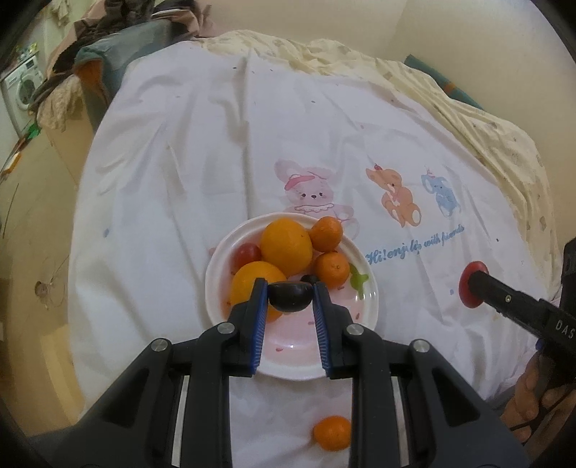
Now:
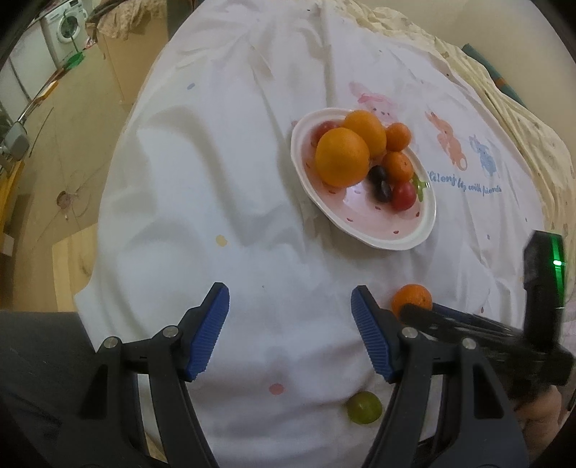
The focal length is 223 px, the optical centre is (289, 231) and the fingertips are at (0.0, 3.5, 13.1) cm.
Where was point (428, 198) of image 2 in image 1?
[370, 289]
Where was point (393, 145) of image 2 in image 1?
[323, 247]
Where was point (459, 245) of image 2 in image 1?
[413, 319]
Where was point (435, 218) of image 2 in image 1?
[378, 310]
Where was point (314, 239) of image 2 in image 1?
[247, 379]
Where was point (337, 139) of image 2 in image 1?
[248, 280]
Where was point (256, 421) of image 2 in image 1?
out of view
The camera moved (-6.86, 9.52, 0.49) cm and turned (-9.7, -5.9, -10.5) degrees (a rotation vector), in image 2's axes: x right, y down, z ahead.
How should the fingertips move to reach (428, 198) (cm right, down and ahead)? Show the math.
In image 1: (370, 289)
Lens distortion: too large to triangulate
Estimated depth: about 24.7 cm
Right of the camera: about 18.2 cm
Down from the camera: about -4.3 cm
Offset = (right, down, depth) - fingertips = (18.2, -4.3, 24.7) - (0.0, 3.5, 13.1) = (18.2, -7.8, 11.6) cm
Between the fingers? no
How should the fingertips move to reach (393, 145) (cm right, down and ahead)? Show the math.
In image 1: (323, 247)
Lens distortion: too large to triangulate
Estimated depth: about 24.9 cm
Right of the camera: about 13.4 cm
Down from the camera: about -11.0 cm
Offset = (right, down, depth) - fingertips = (13.4, -11.0, 24.9) - (0.0, 3.5, 13.1) = (13.4, -14.5, 11.8) cm
Between the fingers? no
